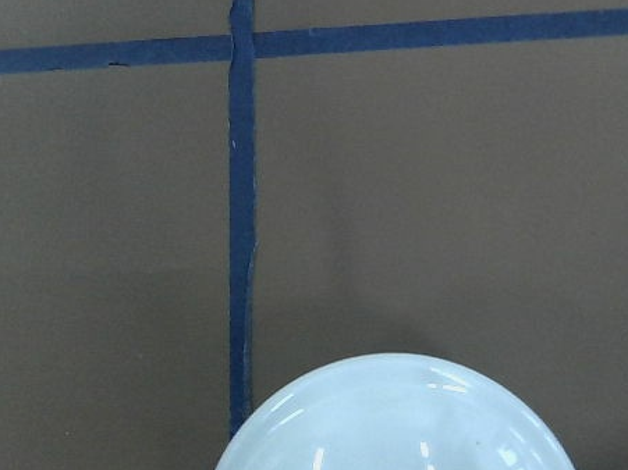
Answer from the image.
### Estimate how far the spot at pixel (408, 269) lies from the spot at pixel (499, 242) in the physical scene. Report lengths in cm.
3.2 cm

### how far away is the spot at pixel (7, 377) from the camera in this shot
Report lengths in cm.
23.8 cm

### The spot at pixel (7, 377) to the spot at pixel (396, 196), how far? Report lengths in cm.
15.4 cm

### How far is the spot at pixel (369, 298) from me, looking through this camera? Report lengths in cm.
22.3 cm

### what is distance of the spot at pixel (479, 138) to the camera
Report lengths in cm.
22.5 cm

### how far between the spot at pixel (273, 266) and the spot at pixel (479, 138)
Report lengths in cm.
8.5 cm

### How far off is the spot at pixel (273, 266) from whoever took this picture? Report lengths in cm.
22.9 cm

